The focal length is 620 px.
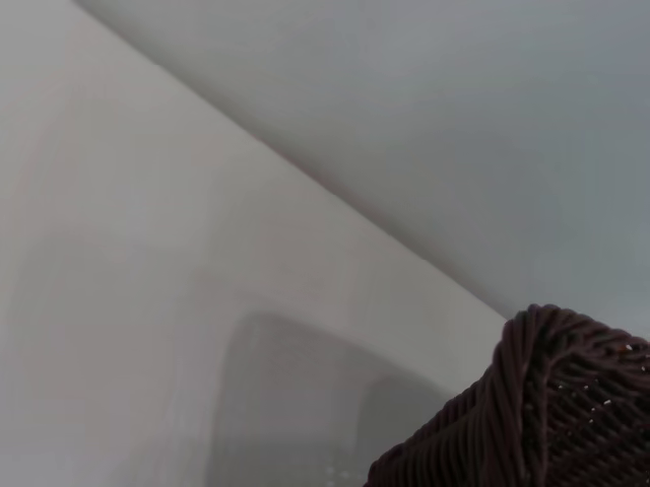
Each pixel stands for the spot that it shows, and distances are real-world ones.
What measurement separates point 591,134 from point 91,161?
266 millimetres

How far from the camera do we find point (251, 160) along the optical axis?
0.36 meters

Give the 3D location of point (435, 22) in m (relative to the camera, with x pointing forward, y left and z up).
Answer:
(0.310, -0.058, 0.111)

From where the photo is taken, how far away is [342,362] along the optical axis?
0.34 metres

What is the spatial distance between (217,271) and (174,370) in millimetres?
59

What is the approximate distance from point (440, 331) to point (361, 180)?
0.377 feet

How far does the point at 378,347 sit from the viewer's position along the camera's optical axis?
1.198ft

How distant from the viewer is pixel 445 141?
0.37 metres

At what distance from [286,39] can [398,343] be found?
18.9 cm

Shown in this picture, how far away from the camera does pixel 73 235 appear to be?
0.28 meters

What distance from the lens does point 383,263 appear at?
407 millimetres

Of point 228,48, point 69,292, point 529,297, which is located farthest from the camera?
point 529,297

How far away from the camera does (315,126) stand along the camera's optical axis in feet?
1.23

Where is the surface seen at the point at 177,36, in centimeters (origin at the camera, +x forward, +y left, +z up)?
(34.0, 7.7, 11.5)

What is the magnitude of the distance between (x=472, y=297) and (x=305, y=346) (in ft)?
0.61

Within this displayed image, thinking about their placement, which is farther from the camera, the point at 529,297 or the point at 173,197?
the point at 529,297

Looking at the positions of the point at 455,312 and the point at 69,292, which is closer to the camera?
the point at 69,292

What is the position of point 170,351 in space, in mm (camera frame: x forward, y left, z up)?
(280, 67, -48)

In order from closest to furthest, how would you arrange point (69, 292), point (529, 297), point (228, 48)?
point (69, 292), point (228, 48), point (529, 297)

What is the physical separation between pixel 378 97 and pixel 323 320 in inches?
5.09

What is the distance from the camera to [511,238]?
424mm

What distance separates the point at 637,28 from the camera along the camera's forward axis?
11.49 inches
